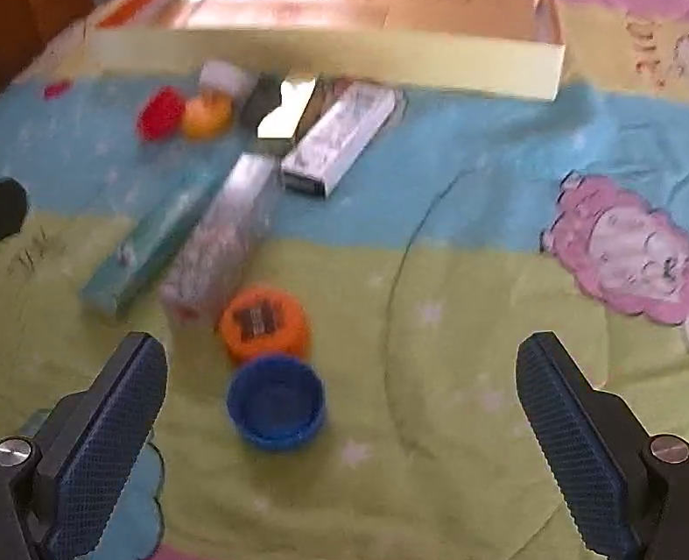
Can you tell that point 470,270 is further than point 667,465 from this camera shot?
Yes

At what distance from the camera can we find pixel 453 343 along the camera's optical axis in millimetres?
186

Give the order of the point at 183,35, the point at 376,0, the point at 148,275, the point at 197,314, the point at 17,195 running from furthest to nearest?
the point at 376,0, the point at 183,35, the point at 148,275, the point at 197,314, the point at 17,195

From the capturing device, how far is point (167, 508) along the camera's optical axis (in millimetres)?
156

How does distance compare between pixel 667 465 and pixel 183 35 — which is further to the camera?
pixel 183 35

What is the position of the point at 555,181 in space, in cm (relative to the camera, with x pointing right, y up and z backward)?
(9.6, 4.2, -23.0)

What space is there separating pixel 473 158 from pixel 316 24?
16.8 cm

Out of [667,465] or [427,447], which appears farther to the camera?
[427,447]

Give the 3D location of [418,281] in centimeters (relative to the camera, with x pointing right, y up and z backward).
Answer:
(2.8, -0.1, -20.4)

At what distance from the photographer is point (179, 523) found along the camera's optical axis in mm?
152

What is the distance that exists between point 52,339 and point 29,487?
0.482 feet

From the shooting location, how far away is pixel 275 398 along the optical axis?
0.173 m

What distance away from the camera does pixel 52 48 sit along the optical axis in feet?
1.178

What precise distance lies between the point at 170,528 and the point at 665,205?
0.780 ft

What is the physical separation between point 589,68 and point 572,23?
66 millimetres

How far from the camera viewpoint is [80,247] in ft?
0.749

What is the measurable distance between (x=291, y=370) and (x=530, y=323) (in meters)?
0.086

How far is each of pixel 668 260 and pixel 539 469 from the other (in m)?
0.108

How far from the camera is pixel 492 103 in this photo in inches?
10.52

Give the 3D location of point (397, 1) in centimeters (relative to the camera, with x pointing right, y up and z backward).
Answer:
(3.8, 19.5, -34.4)

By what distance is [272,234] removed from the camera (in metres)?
0.224

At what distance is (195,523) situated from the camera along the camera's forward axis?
152 millimetres

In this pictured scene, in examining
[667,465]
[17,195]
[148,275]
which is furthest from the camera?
[148,275]
